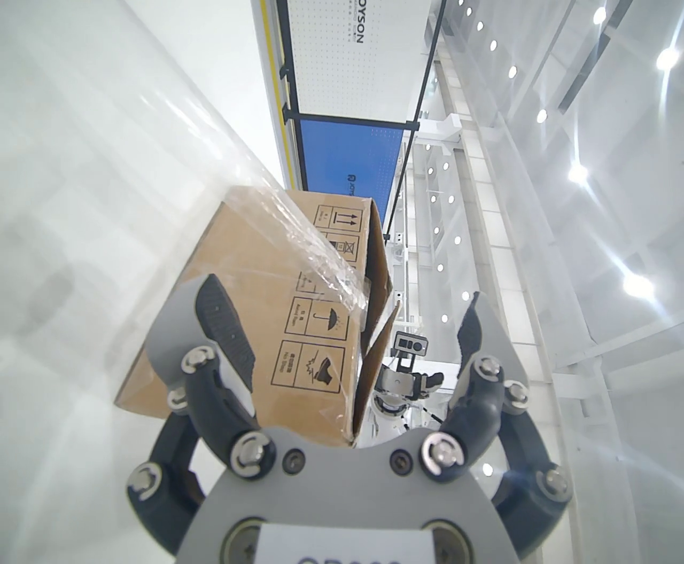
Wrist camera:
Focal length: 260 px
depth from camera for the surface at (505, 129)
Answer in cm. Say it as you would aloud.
Five hundred sixty centimetres.
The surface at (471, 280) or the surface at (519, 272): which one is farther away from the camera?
The surface at (471, 280).
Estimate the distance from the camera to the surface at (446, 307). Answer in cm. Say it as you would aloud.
Six hundred forty-one centimetres.
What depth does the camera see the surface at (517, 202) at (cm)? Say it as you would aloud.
Five hundred twenty-two centimetres.
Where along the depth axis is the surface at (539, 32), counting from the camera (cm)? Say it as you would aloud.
Four hundred forty-four centimetres.
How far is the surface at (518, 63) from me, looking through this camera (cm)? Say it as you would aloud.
Five hundred seven centimetres.
